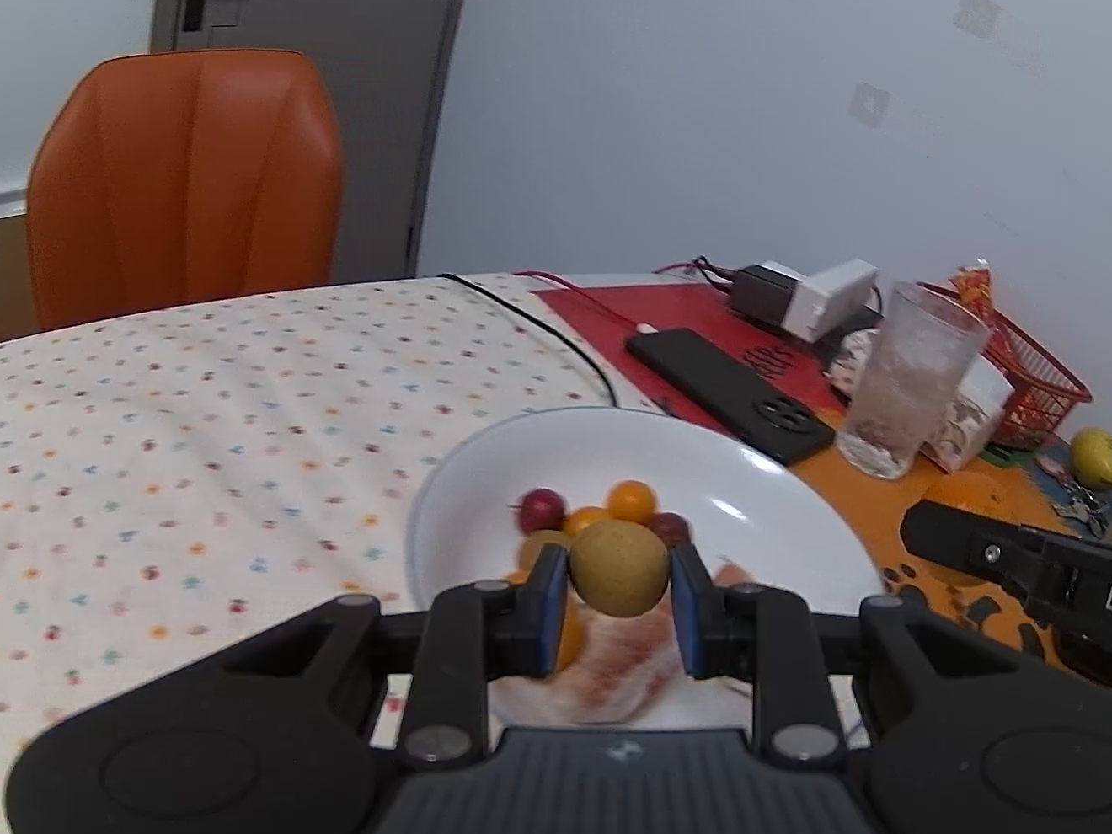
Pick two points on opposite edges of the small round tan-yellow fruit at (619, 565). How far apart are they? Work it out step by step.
Physical span ≈ 2.5 cm
Opposite edges: (619, 520), (619, 617)
Span in the image = 617 - 520 = 97 px
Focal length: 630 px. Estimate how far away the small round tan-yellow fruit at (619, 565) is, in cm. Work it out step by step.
Depth = focal length × physical span / span in the image = 630 × 2.5 / 97 = 16.2 cm
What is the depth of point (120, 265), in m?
0.67
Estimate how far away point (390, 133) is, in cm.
167.5
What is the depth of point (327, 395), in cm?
34.6
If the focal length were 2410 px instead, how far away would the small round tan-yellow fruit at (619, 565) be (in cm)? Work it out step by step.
Depth = focal length × physical span / span in the image = 2410 × 2.5 / 97 = 62.1 cm
